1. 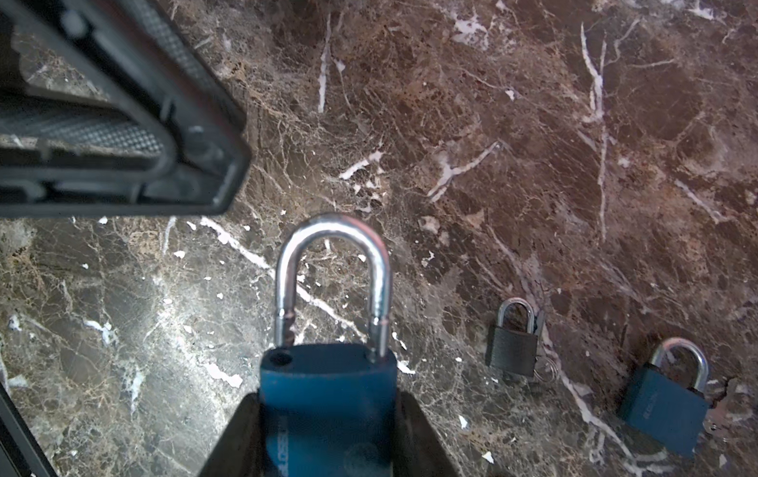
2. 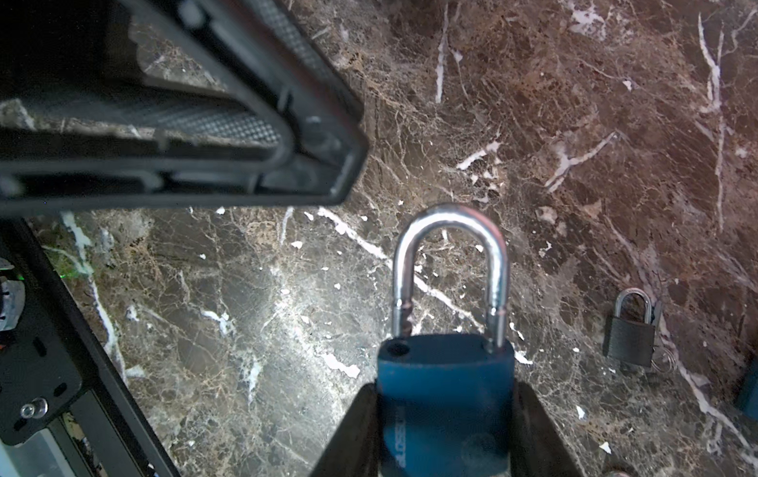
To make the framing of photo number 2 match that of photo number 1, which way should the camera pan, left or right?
right

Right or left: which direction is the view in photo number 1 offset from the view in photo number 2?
right

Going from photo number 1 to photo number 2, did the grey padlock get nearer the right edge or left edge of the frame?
right edge

